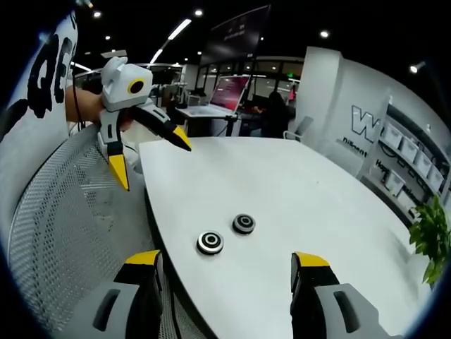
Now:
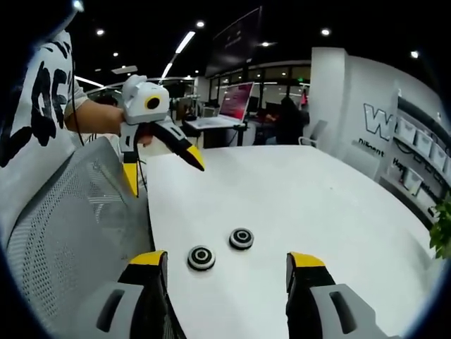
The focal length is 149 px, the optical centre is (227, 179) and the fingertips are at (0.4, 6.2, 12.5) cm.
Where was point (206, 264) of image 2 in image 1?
[216, 248]
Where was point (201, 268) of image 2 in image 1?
[212, 252]
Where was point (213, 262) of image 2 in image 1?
[221, 246]
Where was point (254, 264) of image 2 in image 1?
[257, 247]
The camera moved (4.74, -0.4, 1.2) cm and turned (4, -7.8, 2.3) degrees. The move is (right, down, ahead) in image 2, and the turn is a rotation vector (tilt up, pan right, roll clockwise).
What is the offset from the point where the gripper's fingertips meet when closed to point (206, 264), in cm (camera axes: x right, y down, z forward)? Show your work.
In image 1: (216, 248)
Lens distortion: too large to triangulate
Depth ≈ 19.2 cm
Right of the camera ≈ -3.1 cm
Down from the camera ≈ 12.5 cm
From the fingertips = (right, down, depth) - fingertips = (-3.1, 12.5, 19.2) - (0.4, 6.2, 12.5) = (-3.5, 6.3, 6.7) cm
Between the fingers? no
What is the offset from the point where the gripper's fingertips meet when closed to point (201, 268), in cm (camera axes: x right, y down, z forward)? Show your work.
In image 1: (212, 252)
Lens distortion: too large to triangulate
Depth ≈ 18.9 cm
Right of the camera ≈ -3.8 cm
Down from the camera ≈ 13.0 cm
From the fingertips = (right, down, depth) - fingertips = (-3.8, 13.0, 18.9) - (0.4, 6.2, 12.5) = (-4.2, 6.8, 6.4) cm
Between the fingers? no
